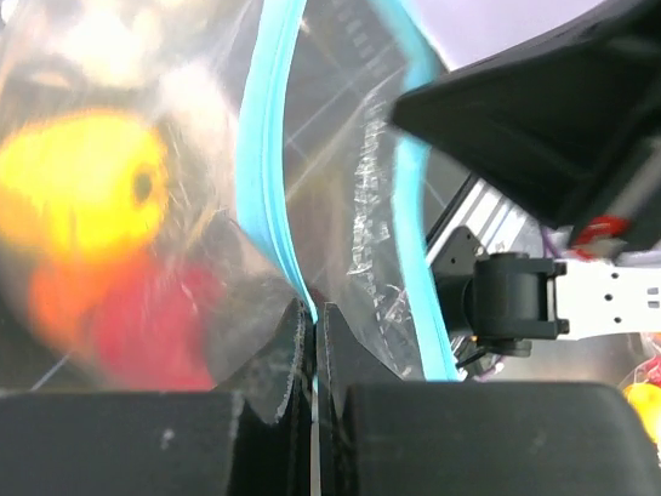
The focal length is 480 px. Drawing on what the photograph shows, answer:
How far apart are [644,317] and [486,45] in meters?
0.40

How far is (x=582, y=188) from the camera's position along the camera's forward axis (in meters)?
0.16

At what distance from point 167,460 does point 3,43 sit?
423 mm

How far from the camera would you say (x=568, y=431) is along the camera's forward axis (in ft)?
0.11

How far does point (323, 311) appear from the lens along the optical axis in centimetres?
12.9

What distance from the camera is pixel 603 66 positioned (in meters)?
0.14

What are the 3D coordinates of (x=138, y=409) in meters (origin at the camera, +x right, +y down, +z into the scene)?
(-0.013, 0.011, 0.033)

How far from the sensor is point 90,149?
37.7cm

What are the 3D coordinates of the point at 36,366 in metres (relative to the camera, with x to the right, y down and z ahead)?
(-0.203, 0.082, 0.323)

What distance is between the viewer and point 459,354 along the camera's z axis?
0.53 m

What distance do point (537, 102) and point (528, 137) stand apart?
0.01 m

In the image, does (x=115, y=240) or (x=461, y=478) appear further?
(x=115, y=240)

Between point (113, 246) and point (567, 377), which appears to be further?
point (567, 377)

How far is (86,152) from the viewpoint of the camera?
0.38m

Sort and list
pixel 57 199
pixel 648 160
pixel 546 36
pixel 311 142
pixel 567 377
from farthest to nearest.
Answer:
pixel 567 377
pixel 311 142
pixel 57 199
pixel 546 36
pixel 648 160

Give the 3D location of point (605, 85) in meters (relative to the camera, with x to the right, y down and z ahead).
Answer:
(0.082, -0.048, 0.142)

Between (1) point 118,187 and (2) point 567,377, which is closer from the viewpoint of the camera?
(1) point 118,187

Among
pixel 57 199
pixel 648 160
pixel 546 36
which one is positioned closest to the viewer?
pixel 648 160

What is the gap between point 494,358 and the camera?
1.810ft

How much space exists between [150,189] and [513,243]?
17.15 inches

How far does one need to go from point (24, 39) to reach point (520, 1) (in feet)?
1.68

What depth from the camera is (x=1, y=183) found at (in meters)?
0.36
